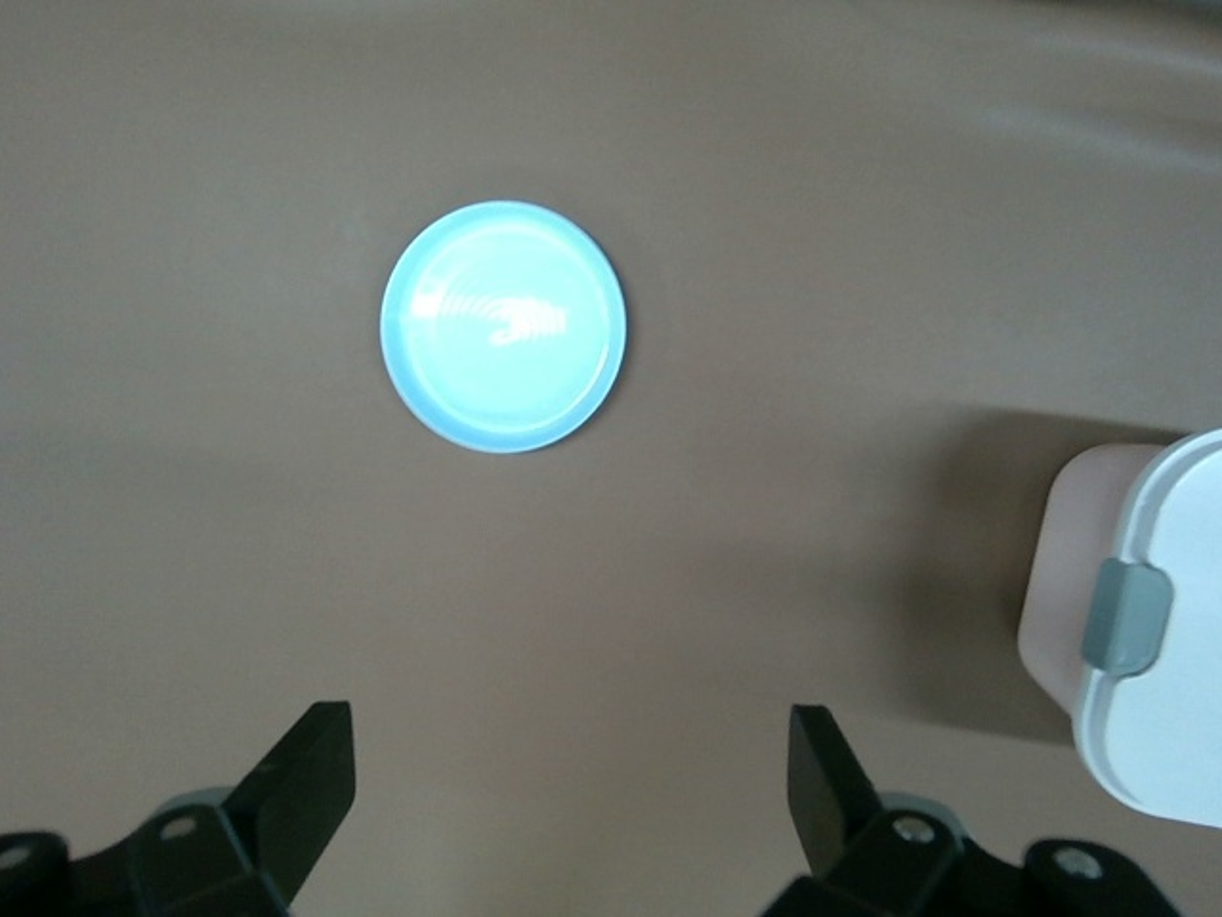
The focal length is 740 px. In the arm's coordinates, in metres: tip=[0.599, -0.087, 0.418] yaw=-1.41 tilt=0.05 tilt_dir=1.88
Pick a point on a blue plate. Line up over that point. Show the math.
Blue plate: at (503, 325)
Going straight down, the gripper lands at: (632, 494)
Error right in the picture: about -0.096 m
Error up in the picture: about 0.132 m
Picture right, in the arm's axes = (cos(yaw), sin(yaw)) = (cos(-1.41), sin(-1.41)) = (0.160, -0.987)
Picture up, in the arm's axes = (-sin(yaw), cos(yaw)) = (0.987, 0.160)
Move = error right * picture right + error up * picture up = -0.096 * (0.160, -0.987) + 0.132 * (0.987, 0.160) = (0.115, 0.116) m
Target = tip + move = (0.599, -0.087) + (0.115, 0.116) = (0.714, 0.029) m
Distance to move = sqrt(0.115^2 + 0.116^2) = 0.163 m
Lined up already (within 0.02 m)? 0.163 >= 0.02, so no
